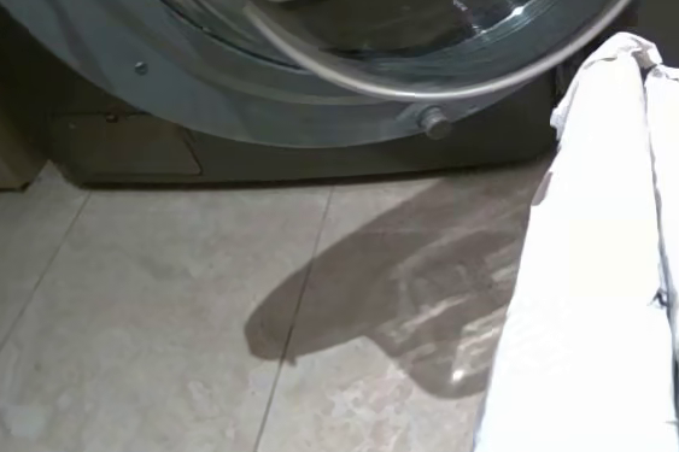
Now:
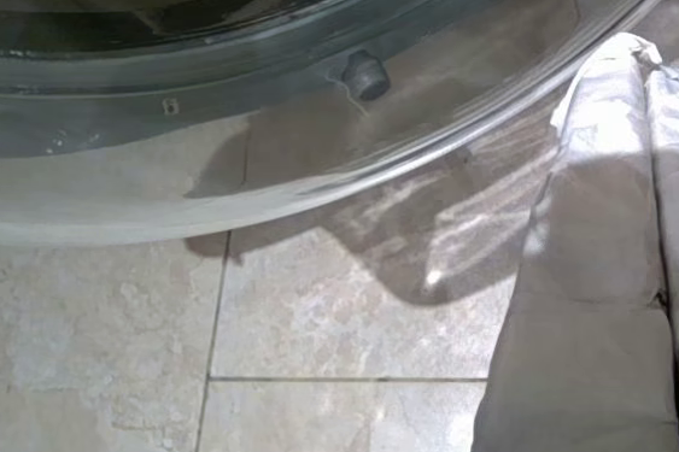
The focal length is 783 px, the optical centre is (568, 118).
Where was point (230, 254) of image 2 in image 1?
[286, 358]
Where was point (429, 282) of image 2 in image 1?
[454, 379]
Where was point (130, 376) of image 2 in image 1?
out of view
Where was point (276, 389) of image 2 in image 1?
out of view
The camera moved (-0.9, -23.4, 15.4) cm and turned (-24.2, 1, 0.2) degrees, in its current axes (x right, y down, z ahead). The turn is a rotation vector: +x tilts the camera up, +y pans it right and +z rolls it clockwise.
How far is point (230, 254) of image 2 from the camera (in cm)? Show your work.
In image 1: (286, 358)
Lens distortion: small
With the camera's turn undone = (286, 358) rotated by (24.2, -1, -0.2) degrees = (281, 21)
Disparity in y = 21 - 254 = -233 px
Pixels from centre = 21 - 118 = -97 px
Depth = (focal length × move down - pixels from centre × move ahead) / disparity = (783 × (-23.4) - (-97) × 15.4) / (-233) = (-18322.2 - (-1493.8)) / (-233) = -16828.4 / (-233) = 72.2 cm
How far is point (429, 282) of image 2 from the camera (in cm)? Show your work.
In image 1: (454, 379)
Lens distortion: small
With the camera's turn undone = (454, 379) rotated by (24.2, -1, -0.2) degrees = (446, 40)
Disparity in y = 40 - 282 = -242 px
Pixels from centre = 40 - 118 = -78 px
Depth = (focal length × move down - pixels from centre × move ahead) / disparity = (783 × (-23.4) - (-78) × 15.4) / (-242) = (-18322.2 - (-1201.2)) / (-242) = -17121 / (-242) = 70.7 cm
